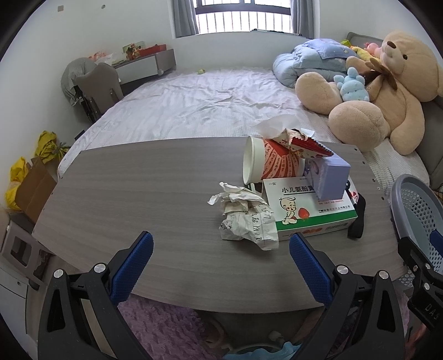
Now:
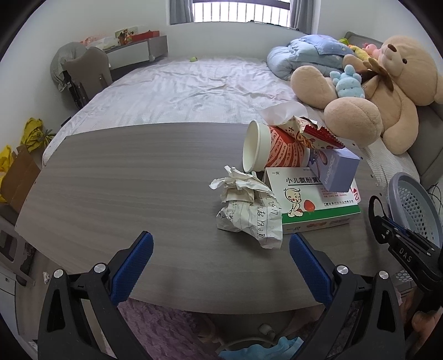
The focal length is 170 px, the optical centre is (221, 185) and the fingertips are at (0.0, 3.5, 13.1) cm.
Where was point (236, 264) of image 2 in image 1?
[238, 266]
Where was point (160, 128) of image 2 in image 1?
[169, 144]
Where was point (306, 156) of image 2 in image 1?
[301, 166]
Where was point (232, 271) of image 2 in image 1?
[234, 273]
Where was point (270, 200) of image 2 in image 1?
[263, 206]
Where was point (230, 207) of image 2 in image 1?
[228, 218]
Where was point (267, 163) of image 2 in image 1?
[262, 175]
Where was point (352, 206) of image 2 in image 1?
[349, 211]
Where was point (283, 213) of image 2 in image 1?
[278, 221]
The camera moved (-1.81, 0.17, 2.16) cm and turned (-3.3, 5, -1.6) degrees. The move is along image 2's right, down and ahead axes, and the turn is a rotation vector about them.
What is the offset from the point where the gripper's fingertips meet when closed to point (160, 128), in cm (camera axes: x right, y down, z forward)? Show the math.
In image 1: (169, 144)
Lens distortion: small
Without the rotation = (169, 144) rotated by (3.3, -5, 1.6) degrees = (153, 130)
Shift in x = 153 - 160 = -7 px, too small to triangulate
Depth by eye ~ 30.7 cm
Right of the camera ~ -12.1 cm
Down from the camera ~ -11.2 cm
Offset = (right, down, depth) - fingertips = (-12.1, -11.2, 30.7) - (0.0, 3.5, 13.1) = (-12.1, -14.7, 17.6) cm
Between the fingers? no
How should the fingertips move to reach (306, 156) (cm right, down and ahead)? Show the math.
In image 1: (301, 166)
Lens distortion: large, but it mostly cancels out here
Without the rotation = (301, 166) rotated by (3.3, -5, 1.6) degrees = (285, 159)
Shift in x = 285 - 306 = -21 px
Pixels from centre = 285 - 221 = 64 px
Depth = (focal length * move right - pixels from centre * move ahead) / shift = (170 * (-1.81) - 64 * 2.16) / (-21) = (-307.7 - 138.24) / (-21) = -445.94 / (-21) = 21.2 cm
Right of the camera ~ 11.6 cm
Down from the camera ~ -4.0 cm
Offset = (right, down, depth) - fingertips = (11.6, -4.0, 21.2) - (0.0, 3.5, 13.1) = (11.6, -7.5, 8.1) cm
Between the fingers? no
